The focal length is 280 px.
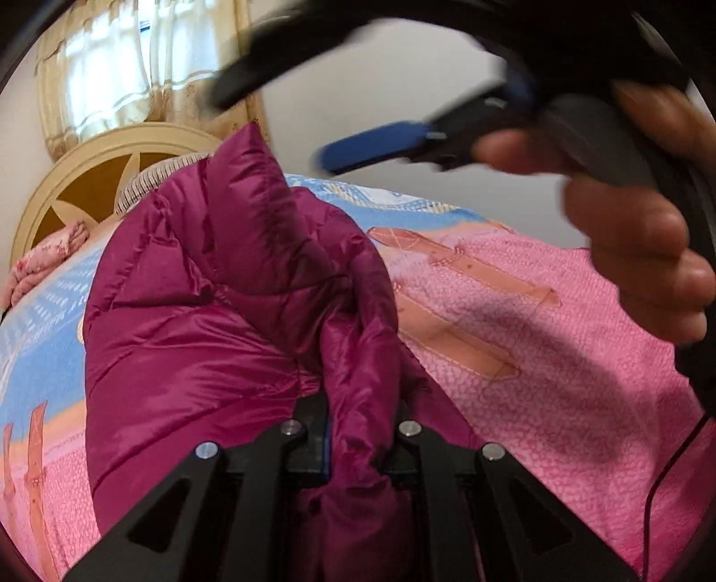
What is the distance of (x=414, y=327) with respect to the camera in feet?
0.776

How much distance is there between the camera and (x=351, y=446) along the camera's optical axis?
6.8 centimetres

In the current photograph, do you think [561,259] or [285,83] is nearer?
[561,259]

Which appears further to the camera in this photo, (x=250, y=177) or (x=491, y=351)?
(x=491, y=351)

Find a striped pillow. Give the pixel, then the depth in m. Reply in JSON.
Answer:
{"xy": [147, 182], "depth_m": 1.010}

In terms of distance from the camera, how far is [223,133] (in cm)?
134.2

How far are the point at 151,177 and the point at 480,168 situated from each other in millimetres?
1607

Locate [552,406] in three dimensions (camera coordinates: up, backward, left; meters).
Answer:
(-0.076, -0.155, -0.150)

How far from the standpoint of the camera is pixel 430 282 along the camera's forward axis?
11.72 inches

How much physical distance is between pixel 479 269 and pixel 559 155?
0.809 ft

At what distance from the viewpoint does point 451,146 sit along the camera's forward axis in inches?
3.88

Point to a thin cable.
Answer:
(658,482)

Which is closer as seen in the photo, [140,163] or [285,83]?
[140,163]

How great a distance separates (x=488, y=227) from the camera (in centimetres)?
41.0

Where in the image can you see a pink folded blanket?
[40, 264]

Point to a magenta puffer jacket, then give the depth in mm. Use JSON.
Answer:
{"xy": [187, 339], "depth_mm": 143}

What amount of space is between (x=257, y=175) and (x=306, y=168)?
6.669 feet

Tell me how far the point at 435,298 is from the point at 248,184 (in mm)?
215

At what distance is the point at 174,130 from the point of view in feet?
3.675

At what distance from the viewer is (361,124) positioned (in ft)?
4.440

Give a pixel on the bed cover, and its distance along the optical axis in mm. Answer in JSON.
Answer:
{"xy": [537, 358], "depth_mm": 194}

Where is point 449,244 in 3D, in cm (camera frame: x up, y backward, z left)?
(8.7, -36.4, -13.7)
